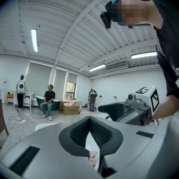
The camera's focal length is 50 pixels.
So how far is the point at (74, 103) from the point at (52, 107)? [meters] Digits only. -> 1.29
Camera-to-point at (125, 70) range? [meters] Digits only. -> 2.67
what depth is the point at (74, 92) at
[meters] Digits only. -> 4.32
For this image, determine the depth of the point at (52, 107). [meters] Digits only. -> 2.57
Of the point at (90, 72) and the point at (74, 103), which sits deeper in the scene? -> point at (90, 72)
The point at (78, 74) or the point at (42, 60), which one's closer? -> point at (42, 60)
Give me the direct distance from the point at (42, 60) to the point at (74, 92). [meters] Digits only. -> 3.35
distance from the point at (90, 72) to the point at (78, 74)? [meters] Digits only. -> 1.09
